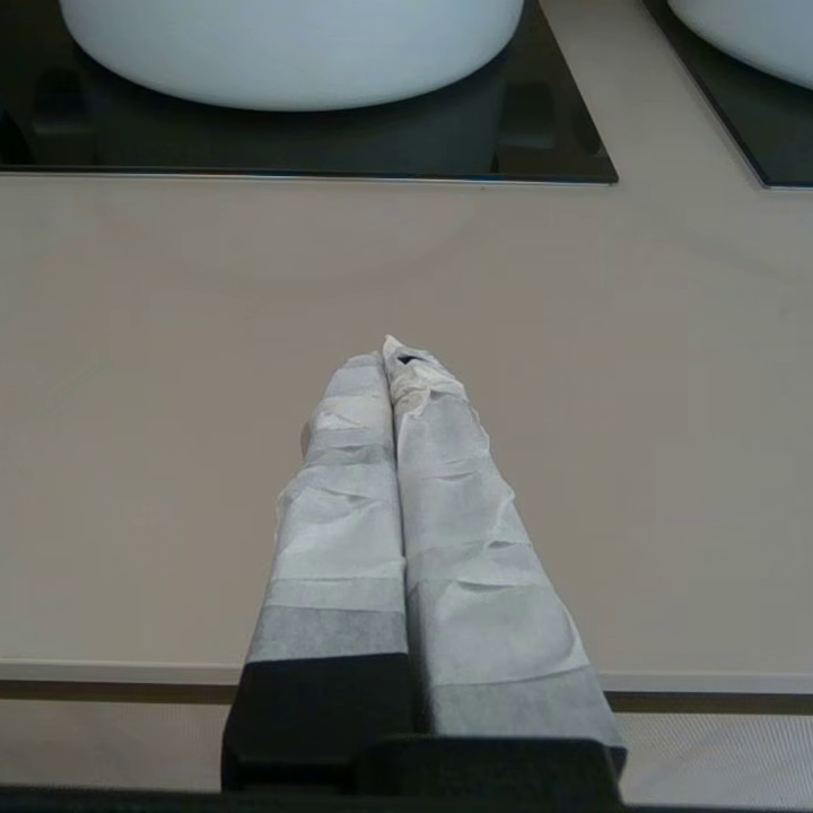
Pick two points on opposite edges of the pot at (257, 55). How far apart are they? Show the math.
True size ≈ 25.8 cm
Opposite edges: (89, 55), (496, 55)
Size in pixels = 496 - 89 = 407 px
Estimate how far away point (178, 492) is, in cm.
28.1
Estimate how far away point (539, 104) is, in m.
0.449
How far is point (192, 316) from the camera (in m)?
0.339
